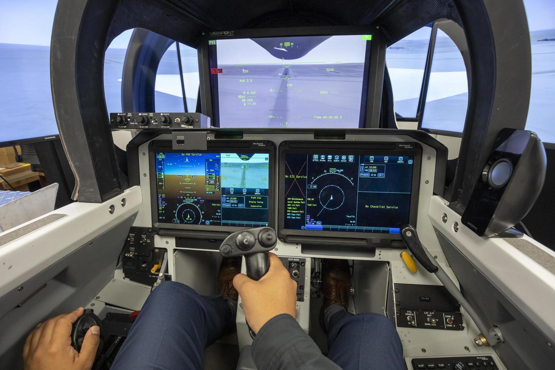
How much farther off is the brown leather boot at [336, 285] than the black control stick at [251, 249]? [centimetres]
=> 35.6 cm.
Work out how far point [432, 147] is from the camera's viewpoint. [centimetres]
=> 72.3 cm.
I'm checking: point [541, 212] further than 49 cm from the camera? Answer yes or no.
=> Yes.
What's the range from the camera to point [278, 34]? [centimetres]
=> 100.1 cm.
Please report the distance between the lens and point [300, 195]. [centimetres]
=> 77.5 cm.
Distance of the brown leather boot at [336, 285] relative to the black control stick at [251, 249]? [centimetres]
=> 45.0 cm.
Can you estimate how far point [278, 34] is from point [541, 212]? [centimetres]
=> 95.5 cm.
